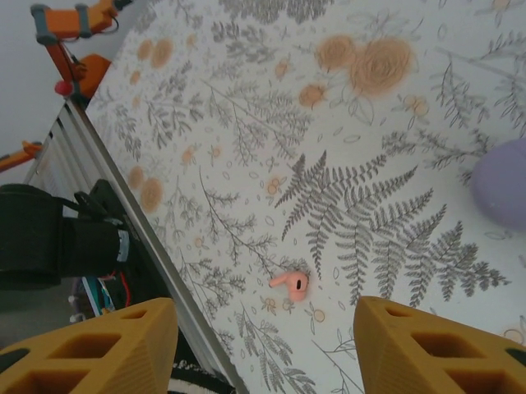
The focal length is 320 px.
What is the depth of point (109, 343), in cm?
7.1
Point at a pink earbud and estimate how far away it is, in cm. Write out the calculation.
Pixel: (292, 284)
Edge pixels: (280, 274), (306, 292)
Size in pixels = √((306 − 280)² + (292 − 274)²) = 32 px
Actual size ≈ 2.5 cm
Distance from the camera = focal length × actual size / size in pixels = 320 × 2.5 / 32 = 25.0 cm
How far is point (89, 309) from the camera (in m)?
0.40
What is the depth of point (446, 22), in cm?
21.7
